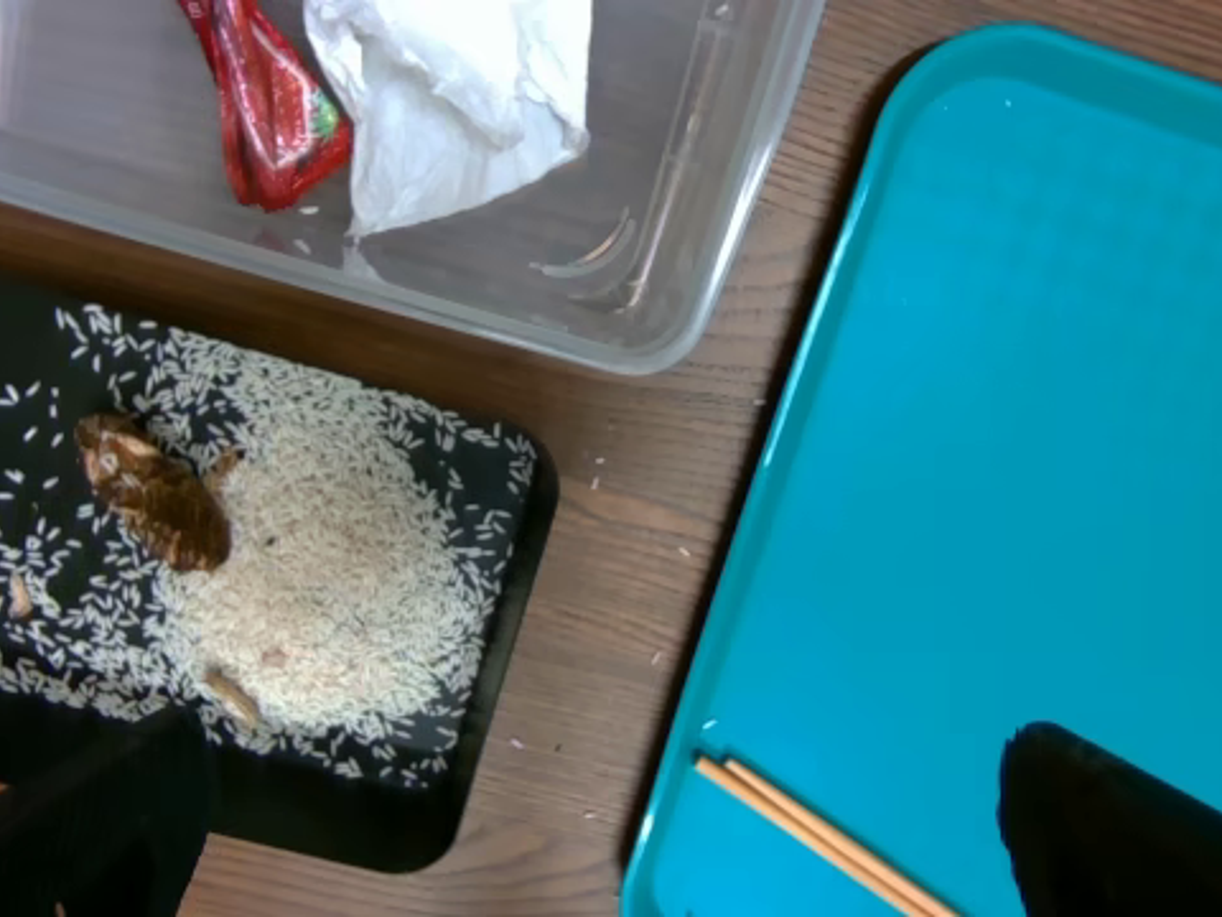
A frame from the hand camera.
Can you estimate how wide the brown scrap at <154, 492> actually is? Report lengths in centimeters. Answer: 3.2 centimeters
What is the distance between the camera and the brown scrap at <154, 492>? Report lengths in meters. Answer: 0.305 meters
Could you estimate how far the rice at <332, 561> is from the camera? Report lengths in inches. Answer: 13.0 inches
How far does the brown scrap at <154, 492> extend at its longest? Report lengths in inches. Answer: 2.9 inches
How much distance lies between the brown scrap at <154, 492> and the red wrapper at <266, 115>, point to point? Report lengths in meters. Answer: 0.141 meters
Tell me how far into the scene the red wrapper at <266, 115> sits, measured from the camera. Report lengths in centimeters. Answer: 27.3 centimeters
